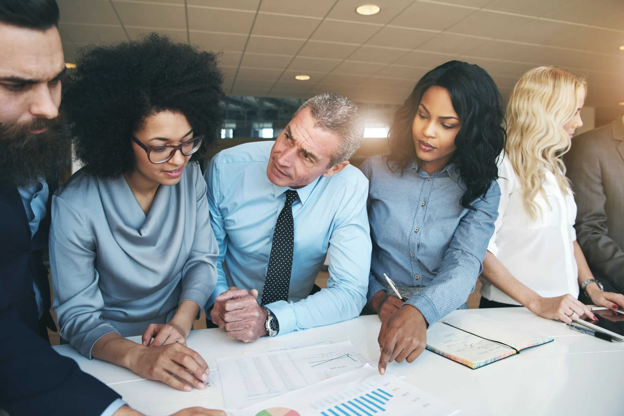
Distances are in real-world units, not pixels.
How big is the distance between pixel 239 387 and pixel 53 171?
0.89 meters

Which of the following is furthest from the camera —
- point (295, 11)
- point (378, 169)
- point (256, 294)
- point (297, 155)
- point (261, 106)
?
point (261, 106)

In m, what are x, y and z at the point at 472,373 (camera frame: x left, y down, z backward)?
(-0.42, 0.44, -1.08)

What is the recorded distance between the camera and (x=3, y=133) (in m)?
0.99

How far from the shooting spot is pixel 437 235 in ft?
5.48

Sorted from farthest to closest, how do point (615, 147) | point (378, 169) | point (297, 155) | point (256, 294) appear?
point (615, 147)
point (378, 169)
point (297, 155)
point (256, 294)

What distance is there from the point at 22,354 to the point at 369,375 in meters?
0.77

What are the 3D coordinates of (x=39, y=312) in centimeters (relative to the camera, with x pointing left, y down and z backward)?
(90, 35, -134)

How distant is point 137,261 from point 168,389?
1.67 feet

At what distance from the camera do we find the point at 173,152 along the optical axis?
1.29 metres

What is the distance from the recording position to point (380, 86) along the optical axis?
25.9 ft

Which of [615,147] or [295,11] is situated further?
[295,11]

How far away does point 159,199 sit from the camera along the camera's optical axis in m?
1.40

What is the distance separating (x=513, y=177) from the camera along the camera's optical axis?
1923mm

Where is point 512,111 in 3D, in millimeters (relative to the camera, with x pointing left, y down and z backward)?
(-1027, -496, -2084)

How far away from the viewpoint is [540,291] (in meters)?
1.90

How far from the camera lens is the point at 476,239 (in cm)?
157

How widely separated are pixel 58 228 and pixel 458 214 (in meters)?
1.43

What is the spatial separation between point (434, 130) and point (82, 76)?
4.18ft

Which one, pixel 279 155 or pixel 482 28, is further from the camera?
pixel 482 28

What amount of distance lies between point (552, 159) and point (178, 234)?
1.77m

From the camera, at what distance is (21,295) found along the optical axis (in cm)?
117

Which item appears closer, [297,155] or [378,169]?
[297,155]
